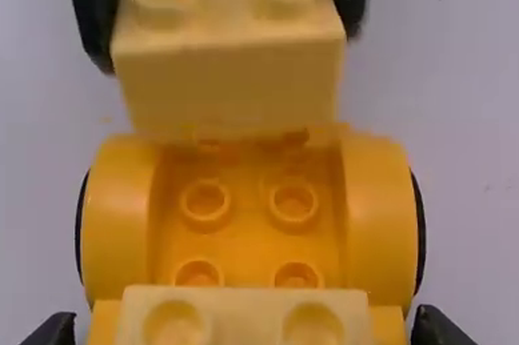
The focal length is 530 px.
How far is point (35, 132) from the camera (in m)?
0.142
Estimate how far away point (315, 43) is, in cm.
7.4
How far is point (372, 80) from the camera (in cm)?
14.8
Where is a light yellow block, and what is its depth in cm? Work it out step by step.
Position in the image: (227, 49)
Edges: (112, 39), (339, 18)
Apparent span = sqrt((339 - 112)**2 + (39 - 18)**2) = 228 px
Physical span ~ 3.2 cm
Distance = focal length * physical span / apparent span = 530 * 3.2 / 228 = 7.4 cm
